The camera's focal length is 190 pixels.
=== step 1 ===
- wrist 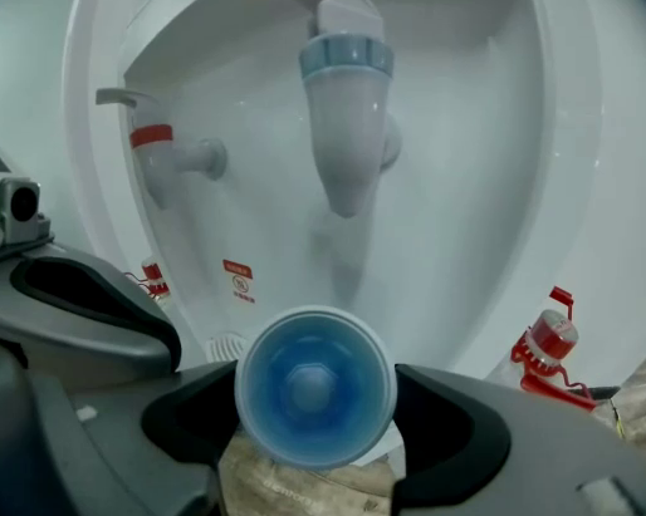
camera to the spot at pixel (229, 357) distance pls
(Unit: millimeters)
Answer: 195
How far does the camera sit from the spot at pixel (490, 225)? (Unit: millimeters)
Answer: 72
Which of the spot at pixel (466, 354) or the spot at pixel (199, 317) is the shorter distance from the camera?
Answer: spot at pixel (466, 354)
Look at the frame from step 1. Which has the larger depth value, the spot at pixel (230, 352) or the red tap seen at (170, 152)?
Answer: spot at pixel (230, 352)
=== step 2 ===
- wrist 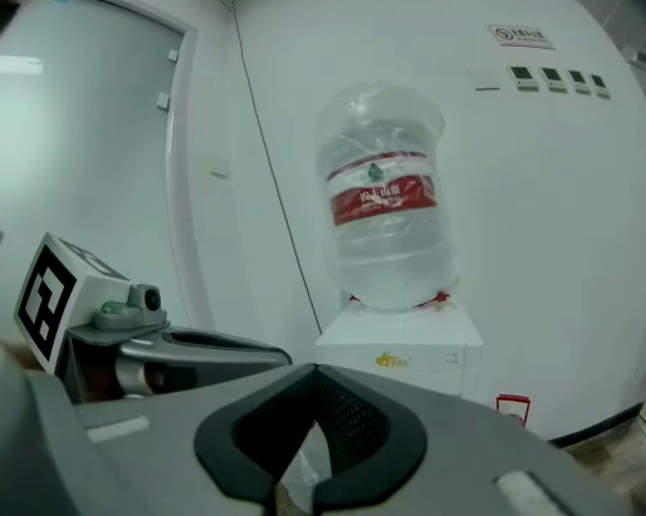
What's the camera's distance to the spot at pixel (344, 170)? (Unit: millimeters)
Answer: 316
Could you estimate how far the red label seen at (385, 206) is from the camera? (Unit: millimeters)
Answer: 292
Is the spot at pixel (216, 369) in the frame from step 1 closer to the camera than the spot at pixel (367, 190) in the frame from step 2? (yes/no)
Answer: Yes.
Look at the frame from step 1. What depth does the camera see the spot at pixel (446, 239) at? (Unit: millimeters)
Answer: 84
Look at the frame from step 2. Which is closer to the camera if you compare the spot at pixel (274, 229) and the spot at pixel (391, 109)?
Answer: spot at pixel (391, 109)
